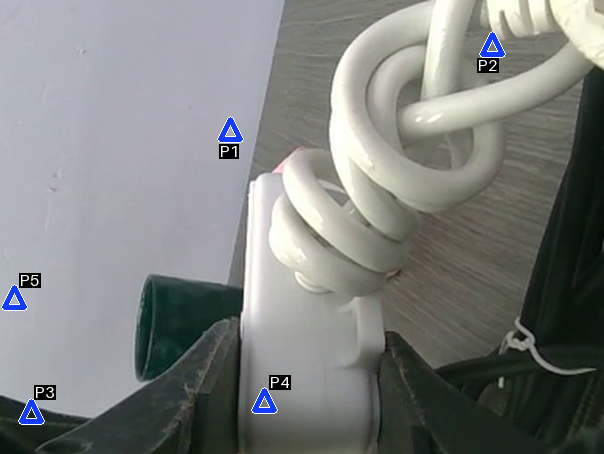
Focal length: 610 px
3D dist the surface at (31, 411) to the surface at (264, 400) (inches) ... 6.4
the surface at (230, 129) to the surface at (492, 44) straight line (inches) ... 15.8
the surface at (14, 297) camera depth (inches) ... 24.0
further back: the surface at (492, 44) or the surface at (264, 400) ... surface at (492, 44)
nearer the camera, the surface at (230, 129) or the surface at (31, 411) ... surface at (31, 411)
